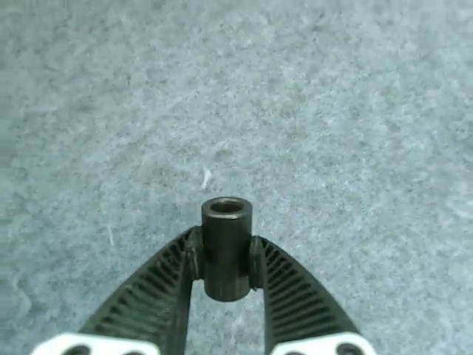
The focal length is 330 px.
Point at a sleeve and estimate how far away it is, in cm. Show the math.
Position in the image: (227, 222)
Opposite edges: (227, 197), (227, 301)
Span in pixels = 301 - 197 = 104 px
Physical span ≈ 3.8 cm
Depth = focal length · physical span / span in pixels = 330 · 3.8 / 104 = 12.1 cm
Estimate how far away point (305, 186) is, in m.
0.178
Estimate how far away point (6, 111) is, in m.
0.196
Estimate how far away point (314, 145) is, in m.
0.182
